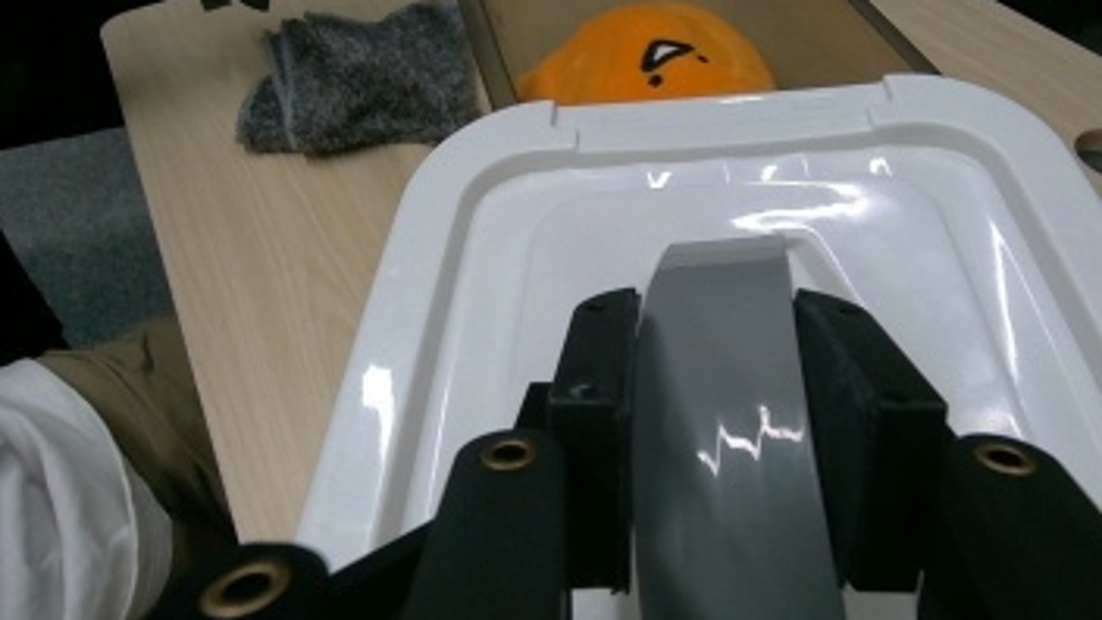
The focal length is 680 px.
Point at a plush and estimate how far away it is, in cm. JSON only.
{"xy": [655, 51], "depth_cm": 30.1}
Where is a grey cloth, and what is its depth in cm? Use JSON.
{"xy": [367, 82], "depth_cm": 42.1}
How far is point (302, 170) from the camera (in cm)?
42.7
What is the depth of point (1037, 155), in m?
0.168
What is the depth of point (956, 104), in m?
0.180
